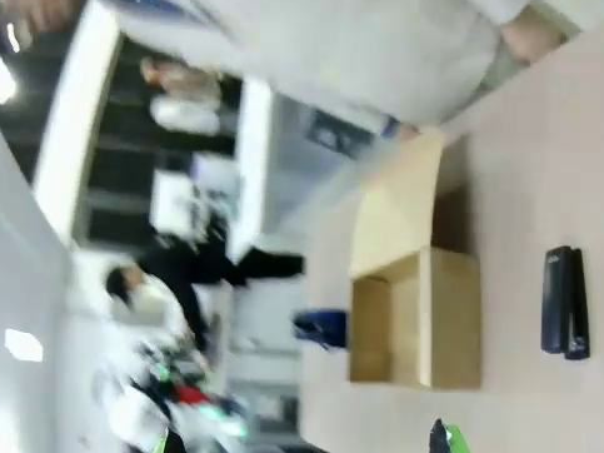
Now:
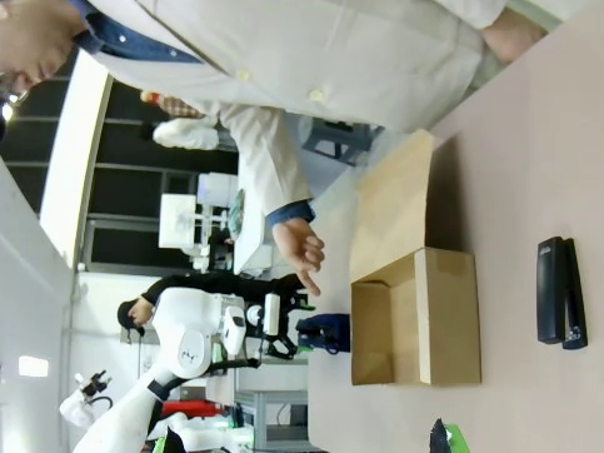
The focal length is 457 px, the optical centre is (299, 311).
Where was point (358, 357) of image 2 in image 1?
[355, 354]
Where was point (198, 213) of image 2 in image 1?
[194, 197]
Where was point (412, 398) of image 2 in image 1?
[409, 398]
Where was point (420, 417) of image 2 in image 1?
[417, 417]
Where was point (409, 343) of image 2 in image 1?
[408, 342]
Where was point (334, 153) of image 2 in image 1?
[336, 145]
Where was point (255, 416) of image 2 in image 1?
[246, 407]
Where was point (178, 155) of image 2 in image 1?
[178, 140]
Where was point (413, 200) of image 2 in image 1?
[420, 200]
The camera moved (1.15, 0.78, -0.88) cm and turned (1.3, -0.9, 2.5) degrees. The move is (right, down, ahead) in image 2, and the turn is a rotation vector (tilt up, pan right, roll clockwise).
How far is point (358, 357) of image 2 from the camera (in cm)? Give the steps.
Same point in image 1: (355, 354)
Lens distortion: small
Corrected for the turn = (355, 354) rotated by (-1.3, 0.9, -2.5) degrees = (364, 362)
Parallax in x = 364 − 358 = 6 px, too small to triangulate
Depth ≈ 78.5 cm
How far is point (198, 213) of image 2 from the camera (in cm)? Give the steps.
Same point in image 1: (194, 197)
Lens distortion: small
Corrected for the turn = (194, 197) rotated by (-1.3, 0.9, -2.5) degrees = (197, 213)
Parallax in x = 197 − 198 = -1 px, too small to triangulate
Depth ≈ 449.2 cm
